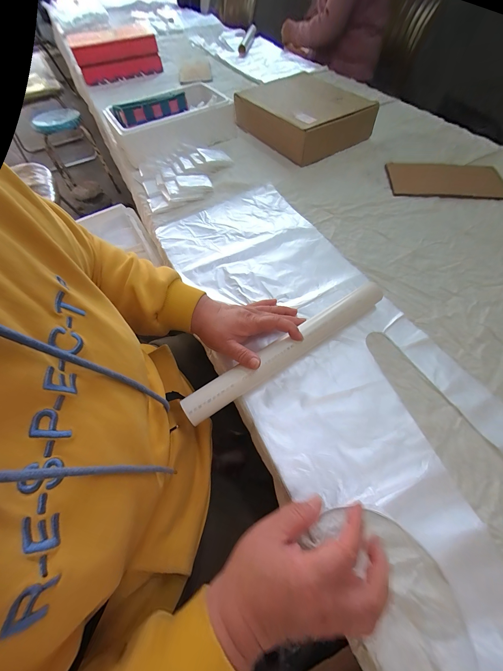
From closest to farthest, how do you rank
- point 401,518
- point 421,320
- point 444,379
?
point 401,518, point 444,379, point 421,320

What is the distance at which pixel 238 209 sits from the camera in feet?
1.901

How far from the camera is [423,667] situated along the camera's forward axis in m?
0.230

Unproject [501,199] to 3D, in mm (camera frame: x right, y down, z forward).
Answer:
(539, -292, 539)

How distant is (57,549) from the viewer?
0.481 feet

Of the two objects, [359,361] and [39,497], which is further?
[359,361]

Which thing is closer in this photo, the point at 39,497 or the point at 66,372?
the point at 39,497

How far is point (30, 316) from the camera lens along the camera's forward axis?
6.98 inches

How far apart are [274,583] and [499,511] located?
0.278 metres

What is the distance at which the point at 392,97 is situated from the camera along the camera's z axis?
82.3 cm

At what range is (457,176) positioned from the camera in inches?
22.86

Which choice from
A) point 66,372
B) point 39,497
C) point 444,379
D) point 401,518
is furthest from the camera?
point 444,379

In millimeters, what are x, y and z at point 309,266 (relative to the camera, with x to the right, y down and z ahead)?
(113, -134, 487)

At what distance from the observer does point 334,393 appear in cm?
36.1

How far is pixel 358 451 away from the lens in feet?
1.045

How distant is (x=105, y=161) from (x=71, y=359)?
1.864 meters

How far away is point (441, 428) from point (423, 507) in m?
0.104

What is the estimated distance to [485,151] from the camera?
2.046 feet

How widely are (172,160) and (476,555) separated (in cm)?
90.4

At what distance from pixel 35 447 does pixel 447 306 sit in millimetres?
550

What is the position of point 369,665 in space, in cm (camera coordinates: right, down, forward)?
(11.4, 31.8, 24.1)

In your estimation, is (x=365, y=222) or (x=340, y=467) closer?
(x=340, y=467)

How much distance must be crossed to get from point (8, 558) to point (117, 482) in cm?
7.2
